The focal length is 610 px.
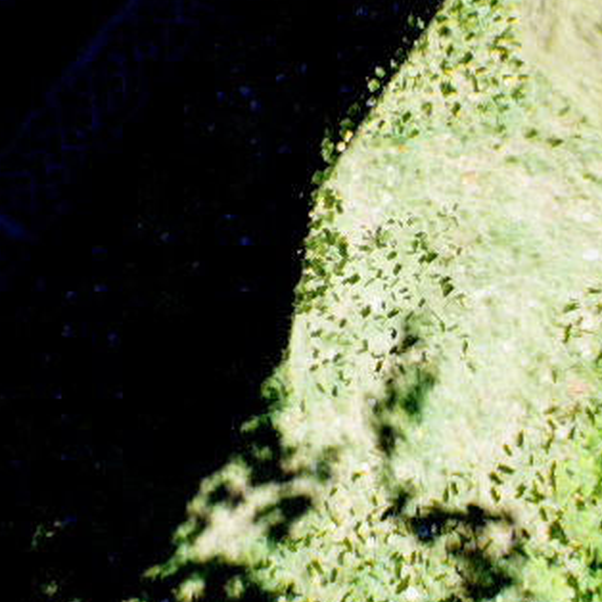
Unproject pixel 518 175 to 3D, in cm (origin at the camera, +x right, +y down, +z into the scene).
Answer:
(167, -96, 446)

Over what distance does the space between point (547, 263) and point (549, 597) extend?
7.81 ft

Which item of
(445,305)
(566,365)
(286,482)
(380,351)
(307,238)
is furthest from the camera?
(307,238)

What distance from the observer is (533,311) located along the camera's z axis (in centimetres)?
396

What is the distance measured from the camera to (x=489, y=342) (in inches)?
159

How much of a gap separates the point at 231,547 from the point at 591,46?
4.60 m

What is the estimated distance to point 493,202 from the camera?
448 cm

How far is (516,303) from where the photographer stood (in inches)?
159

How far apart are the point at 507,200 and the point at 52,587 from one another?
504 cm

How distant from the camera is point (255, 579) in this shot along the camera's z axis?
4776mm

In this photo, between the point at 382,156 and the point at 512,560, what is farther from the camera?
the point at 382,156

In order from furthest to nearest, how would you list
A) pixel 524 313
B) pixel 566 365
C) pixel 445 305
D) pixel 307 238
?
pixel 307 238 > pixel 445 305 > pixel 524 313 > pixel 566 365

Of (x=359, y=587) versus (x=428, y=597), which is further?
(x=359, y=587)

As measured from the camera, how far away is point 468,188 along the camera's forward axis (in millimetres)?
4654

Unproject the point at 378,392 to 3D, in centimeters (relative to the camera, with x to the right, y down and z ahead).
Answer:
(60, 68, 463)

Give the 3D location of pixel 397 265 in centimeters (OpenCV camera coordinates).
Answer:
(76, -28, 465)

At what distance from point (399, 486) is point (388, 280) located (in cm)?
152

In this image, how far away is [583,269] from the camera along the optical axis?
3.89 meters

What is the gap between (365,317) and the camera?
4657mm

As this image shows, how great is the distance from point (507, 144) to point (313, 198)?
1749 millimetres

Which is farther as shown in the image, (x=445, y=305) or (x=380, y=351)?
(x=380, y=351)

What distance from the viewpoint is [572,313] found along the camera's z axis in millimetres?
3808

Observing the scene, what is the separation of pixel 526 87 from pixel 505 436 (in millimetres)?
2836
